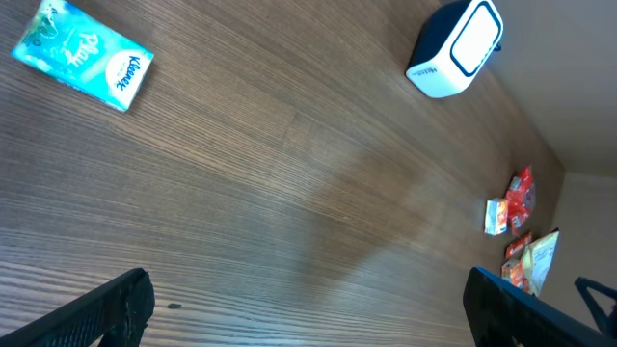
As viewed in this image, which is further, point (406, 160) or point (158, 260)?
point (406, 160)

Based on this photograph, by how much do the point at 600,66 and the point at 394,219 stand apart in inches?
17.02

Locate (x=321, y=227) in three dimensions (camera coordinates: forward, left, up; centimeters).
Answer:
(41.0, -1.6, -7.0)

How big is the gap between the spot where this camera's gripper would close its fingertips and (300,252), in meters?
0.31

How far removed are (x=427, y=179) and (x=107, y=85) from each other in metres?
0.47

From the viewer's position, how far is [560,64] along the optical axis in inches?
21.34

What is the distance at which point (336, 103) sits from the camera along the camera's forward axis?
399mm

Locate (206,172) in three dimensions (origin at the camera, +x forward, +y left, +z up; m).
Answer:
(0.314, 0.103, 0.002)

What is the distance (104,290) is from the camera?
7.6cm

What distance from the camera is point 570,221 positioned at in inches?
35.79

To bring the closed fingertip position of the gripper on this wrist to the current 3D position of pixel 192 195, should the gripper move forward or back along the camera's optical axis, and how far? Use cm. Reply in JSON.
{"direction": "forward", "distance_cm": 21.4}

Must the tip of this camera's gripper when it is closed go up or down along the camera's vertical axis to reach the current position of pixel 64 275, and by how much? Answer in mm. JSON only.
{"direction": "down", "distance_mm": 50}

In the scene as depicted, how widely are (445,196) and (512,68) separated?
0.28 metres

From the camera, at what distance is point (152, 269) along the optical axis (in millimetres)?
296

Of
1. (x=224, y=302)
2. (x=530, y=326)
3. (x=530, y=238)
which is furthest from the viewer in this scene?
(x=530, y=238)

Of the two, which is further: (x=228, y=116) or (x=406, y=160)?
(x=406, y=160)

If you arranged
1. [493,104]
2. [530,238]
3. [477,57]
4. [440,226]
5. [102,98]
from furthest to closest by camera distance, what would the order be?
[530,238] → [493,104] → [440,226] → [477,57] → [102,98]

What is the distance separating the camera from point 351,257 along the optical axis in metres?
0.45

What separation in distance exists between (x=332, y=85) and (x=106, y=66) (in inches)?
9.54

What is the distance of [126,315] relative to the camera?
83mm

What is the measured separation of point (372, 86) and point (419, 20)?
0.468 feet

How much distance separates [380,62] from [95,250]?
0.40 m

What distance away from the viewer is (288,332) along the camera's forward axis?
399 mm

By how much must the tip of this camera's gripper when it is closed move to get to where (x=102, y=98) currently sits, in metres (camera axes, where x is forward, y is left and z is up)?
(0.143, 0.157, 0.092)

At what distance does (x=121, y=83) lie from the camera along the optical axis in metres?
0.24

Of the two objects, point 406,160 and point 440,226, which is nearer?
point 406,160

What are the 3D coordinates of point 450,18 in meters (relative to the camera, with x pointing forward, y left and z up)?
(0.420, -0.192, 0.211)
